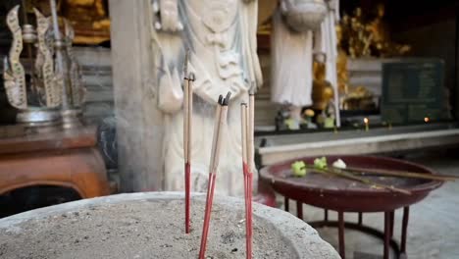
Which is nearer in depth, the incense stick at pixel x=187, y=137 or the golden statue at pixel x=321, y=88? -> the incense stick
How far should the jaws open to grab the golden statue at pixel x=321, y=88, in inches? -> 3.9 inches
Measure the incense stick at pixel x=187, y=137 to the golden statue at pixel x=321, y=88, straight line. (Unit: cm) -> 161.9 centimetres
